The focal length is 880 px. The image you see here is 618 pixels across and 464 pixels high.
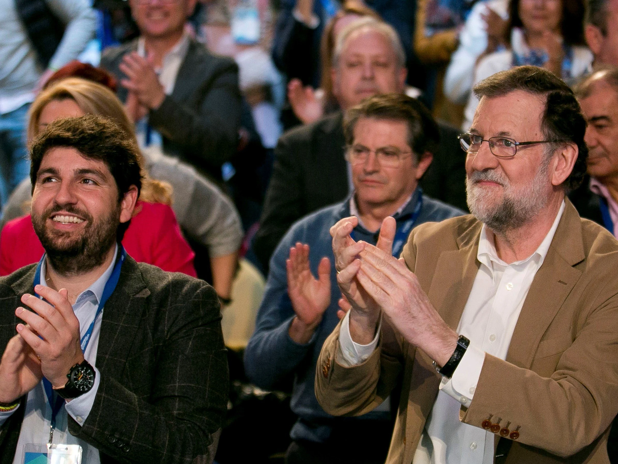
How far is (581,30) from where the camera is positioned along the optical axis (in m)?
4.91

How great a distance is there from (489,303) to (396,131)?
1141 millimetres

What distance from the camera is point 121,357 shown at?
2.28 metres

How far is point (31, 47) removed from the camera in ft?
18.0

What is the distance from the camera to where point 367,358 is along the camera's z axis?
7.53 ft

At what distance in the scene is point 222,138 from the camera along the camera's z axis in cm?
470

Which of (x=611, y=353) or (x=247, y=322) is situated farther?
(x=247, y=322)

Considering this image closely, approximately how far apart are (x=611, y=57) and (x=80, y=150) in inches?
116

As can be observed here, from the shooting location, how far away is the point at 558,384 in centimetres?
214

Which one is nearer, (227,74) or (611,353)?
(611,353)

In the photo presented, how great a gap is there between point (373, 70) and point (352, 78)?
115mm

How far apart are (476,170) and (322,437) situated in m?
1.22

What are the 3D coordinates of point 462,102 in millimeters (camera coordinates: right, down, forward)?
(923, -779, 5321)

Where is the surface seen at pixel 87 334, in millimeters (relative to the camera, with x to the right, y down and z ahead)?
(-591, 274, 2317)

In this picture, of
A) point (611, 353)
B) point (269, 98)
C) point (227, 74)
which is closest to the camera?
point (611, 353)

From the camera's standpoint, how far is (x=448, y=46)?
5.52 m

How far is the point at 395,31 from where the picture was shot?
522 centimetres

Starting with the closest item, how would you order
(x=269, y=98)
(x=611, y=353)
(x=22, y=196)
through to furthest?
(x=611, y=353), (x=22, y=196), (x=269, y=98)

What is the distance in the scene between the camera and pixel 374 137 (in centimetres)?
338

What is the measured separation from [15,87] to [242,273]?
2125 millimetres

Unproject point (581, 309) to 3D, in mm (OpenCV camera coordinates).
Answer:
(698, 199, 2282)

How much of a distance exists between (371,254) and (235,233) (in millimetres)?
2211
